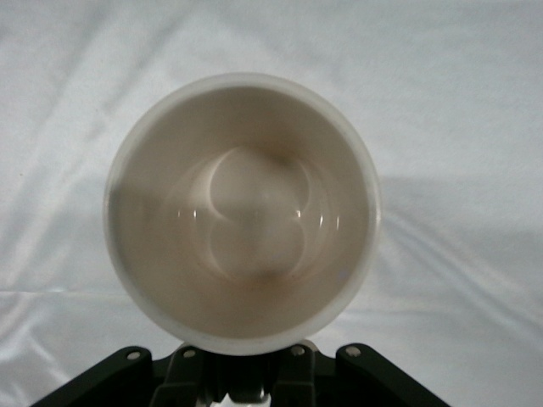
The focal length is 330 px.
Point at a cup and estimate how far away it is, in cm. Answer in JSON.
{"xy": [242, 205], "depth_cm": 17.8}
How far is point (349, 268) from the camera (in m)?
0.168
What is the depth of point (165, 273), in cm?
14.5
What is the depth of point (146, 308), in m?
0.125
